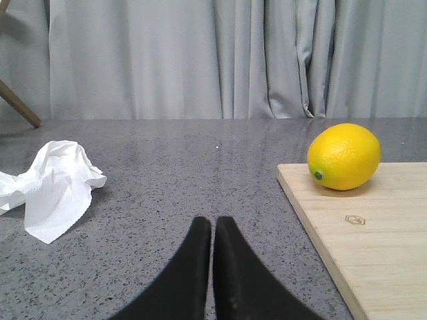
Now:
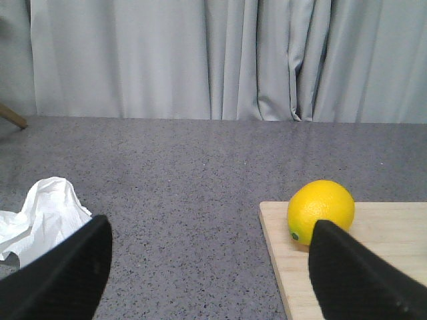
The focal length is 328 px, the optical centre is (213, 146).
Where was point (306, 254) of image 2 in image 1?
[331, 197]
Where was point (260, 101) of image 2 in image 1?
[271, 99]
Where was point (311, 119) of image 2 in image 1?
[325, 115]
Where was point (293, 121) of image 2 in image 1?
[306, 118]
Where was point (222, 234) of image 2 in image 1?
[239, 192]
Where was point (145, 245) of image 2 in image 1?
[158, 201]
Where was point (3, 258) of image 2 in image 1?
[8, 208]
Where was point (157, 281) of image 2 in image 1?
[171, 226]
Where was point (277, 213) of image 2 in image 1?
[297, 171]
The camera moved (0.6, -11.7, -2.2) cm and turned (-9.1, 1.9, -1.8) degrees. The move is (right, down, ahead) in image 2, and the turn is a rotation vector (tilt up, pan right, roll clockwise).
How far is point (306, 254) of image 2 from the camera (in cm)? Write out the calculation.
Same point in image 1: (331, 197)
Lens distortion: small
With the camera's turn undone = (331, 197) rotated by (9.1, -1.9, 1.8) degrees = (317, 148)
Shift in y = 148 - 254 = -106 px
Pixels from centre = 148 - 146 = 2 px
Depth = (focal length * move down - pixels from centre * move ahead) / shift = (328 * (-11.7) - 2 * (-2.2)) / (-106) = (-3837.6 - (-4.4)) / (-106) = -3833.2 / (-106) = 36.2 cm
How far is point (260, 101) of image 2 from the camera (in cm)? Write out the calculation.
Same point in image 1: (271, 99)
Lens distortion: small
With the camera's turn undone = (271, 99) rotated by (9.1, -1.9, 1.8) degrees = (264, 46)
Shift in y = 46 - 101 = -55 px
Pixels from centre = 46 - 146 = -100 px
Depth = (focal length * move down - pixels from centre * move ahead) / shift = (328 * (-11.7) - (-100) * (-2.2)) / (-55) = (-3837.6 - 220) / (-55) = -4057.6 / (-55) = 73.8 cm
